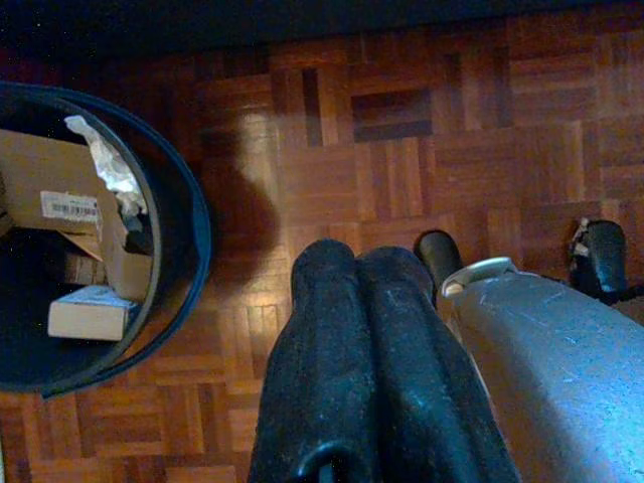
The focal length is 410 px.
### delta depth the reddish-brown parquet floor at pixel <423, 151> vs the small pale box at pixel <89, 313>?
(a) 33 centimeters
(b) 17 centimeters
b

### So how far away from us is the spot at pixel <50, 176> in this picture?
(a) 25 centimeters
(b) 48 centimeters
(c) 7 centimeters
(d) 13 centimeters
b

### Which of the spot at pixel <295, 45> or the spot at pixel <616, 439> is the shorter distance from the camera?
(a) the spot at pixel <295, 45>
(b) the spot at pixel <616, 439>
b

### What is the distance between the camera and the spot at pixel <338, 203>?
(a) 65 centimeters
(b) 26 centimeters
(c) 41 centimeters
a

